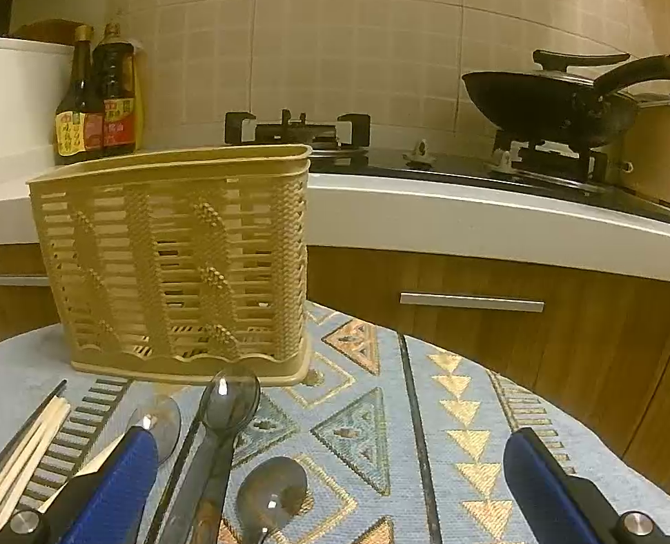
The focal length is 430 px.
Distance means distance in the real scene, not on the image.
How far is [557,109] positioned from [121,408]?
2.061ft

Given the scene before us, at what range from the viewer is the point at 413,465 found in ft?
0.68

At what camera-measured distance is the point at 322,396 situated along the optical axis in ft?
0.86

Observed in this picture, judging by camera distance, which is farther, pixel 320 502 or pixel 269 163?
pixel 269 163

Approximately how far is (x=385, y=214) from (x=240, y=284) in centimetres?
15.5

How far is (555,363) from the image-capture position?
415mm

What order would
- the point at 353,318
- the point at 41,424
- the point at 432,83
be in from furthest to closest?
the point at 432,83, the point at 353,318, the point at 41,424

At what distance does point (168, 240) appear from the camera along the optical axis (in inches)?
9.18

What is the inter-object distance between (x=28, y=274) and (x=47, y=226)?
221 mm

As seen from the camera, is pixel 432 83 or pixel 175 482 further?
pixel 432 83

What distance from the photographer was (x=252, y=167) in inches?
8.60

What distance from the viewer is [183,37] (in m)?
0.81

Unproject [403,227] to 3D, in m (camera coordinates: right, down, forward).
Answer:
(0.058, -0.038, 0.358)

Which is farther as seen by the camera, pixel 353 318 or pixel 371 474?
pixel 353 318

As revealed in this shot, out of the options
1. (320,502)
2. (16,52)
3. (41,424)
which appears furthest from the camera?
(16,52)

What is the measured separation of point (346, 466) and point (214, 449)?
0.243 feet

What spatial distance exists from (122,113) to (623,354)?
936 mm

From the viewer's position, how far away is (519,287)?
1.257 feet

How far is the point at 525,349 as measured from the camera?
410mm

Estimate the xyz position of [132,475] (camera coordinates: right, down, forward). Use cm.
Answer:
(-5.1, 4.9, 8.8)

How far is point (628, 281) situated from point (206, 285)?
408 millimetres

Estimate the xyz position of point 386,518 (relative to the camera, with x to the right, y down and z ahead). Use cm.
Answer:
(2.5, 11.6, 17.6)

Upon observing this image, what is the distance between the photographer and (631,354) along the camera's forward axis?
408 millimetres
